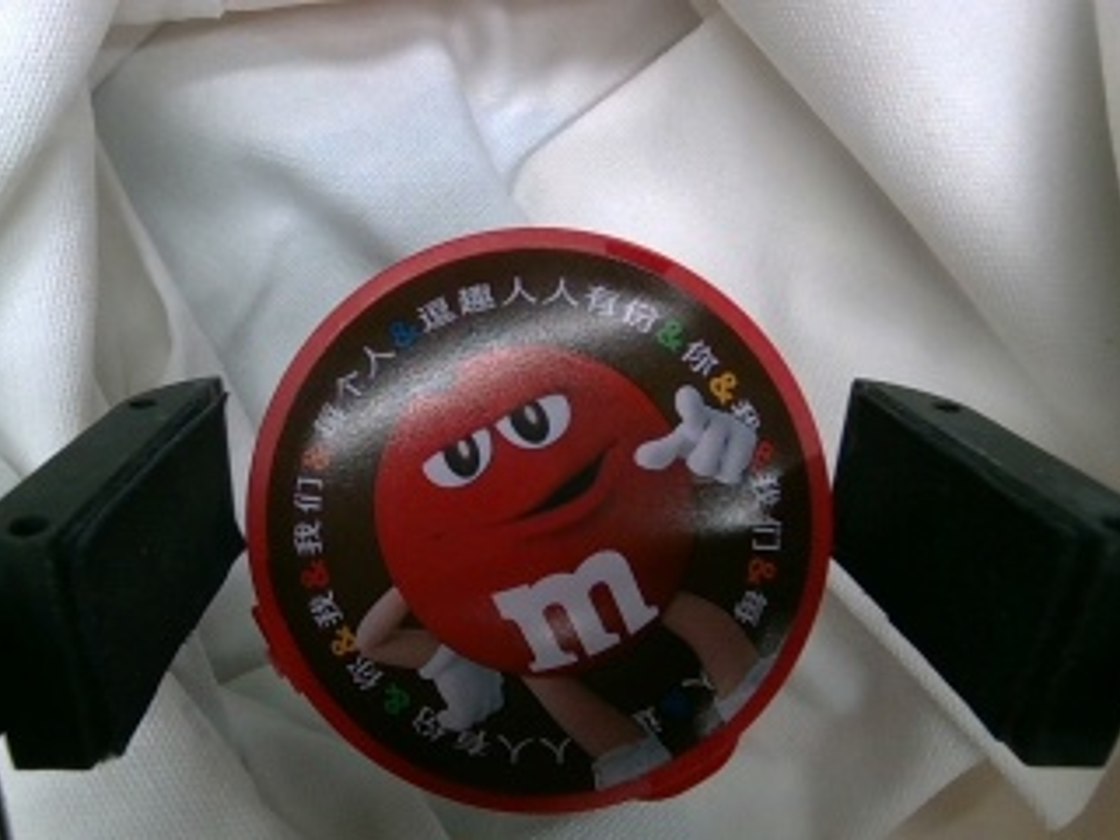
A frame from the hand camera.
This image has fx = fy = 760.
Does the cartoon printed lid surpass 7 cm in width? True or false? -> False.
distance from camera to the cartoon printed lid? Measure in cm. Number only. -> 7.2
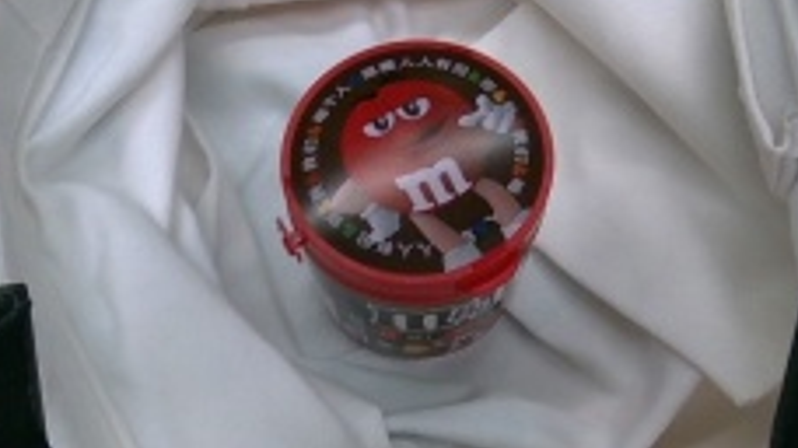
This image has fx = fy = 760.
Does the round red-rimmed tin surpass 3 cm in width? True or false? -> True.
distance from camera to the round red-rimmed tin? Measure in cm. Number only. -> 17.6
